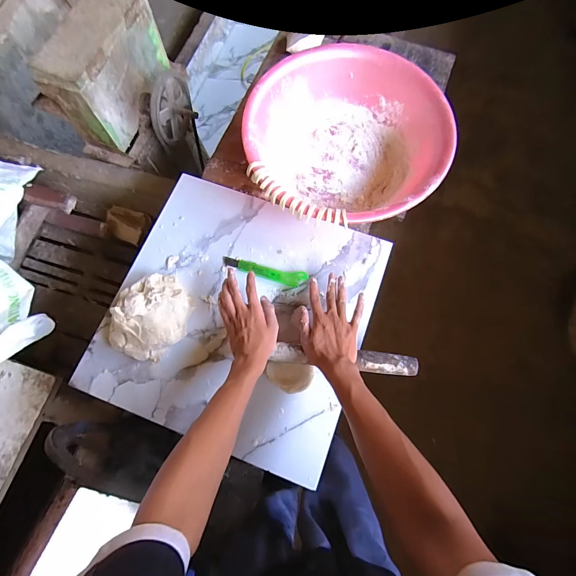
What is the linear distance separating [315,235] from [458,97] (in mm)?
1662

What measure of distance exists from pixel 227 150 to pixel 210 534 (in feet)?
2.813

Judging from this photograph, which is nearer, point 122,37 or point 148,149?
point 122,37

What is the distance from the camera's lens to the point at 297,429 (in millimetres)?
568

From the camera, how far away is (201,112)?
180.5cm

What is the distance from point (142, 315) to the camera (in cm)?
55.5

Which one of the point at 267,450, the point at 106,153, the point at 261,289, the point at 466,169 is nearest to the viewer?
the point at 267,450

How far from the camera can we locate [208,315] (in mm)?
623

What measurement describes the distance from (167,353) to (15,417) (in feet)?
1.610

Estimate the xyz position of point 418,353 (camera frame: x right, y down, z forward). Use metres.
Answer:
(0.624, 0.311, 1.504)

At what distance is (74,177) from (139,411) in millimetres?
793

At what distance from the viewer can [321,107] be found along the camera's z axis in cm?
74.8

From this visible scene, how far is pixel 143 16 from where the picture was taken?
2.760 feet

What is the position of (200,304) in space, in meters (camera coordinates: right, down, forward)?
(-0.174, 0.033, 0.627)

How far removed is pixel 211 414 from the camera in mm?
407

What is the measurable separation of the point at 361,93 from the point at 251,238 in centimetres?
43.4

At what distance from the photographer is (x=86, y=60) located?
0.736m

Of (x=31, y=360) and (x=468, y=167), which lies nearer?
(x=31, y=360)

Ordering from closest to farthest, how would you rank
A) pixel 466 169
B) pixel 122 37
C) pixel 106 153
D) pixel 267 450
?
pixel 267 450
pixel 122 37
pixel 106 153
pixel 466 169

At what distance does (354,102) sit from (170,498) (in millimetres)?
833

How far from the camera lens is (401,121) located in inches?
28.27

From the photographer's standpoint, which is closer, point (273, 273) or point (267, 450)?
point (267, 450)

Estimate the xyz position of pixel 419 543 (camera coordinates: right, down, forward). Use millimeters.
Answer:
(133, 257, 317)
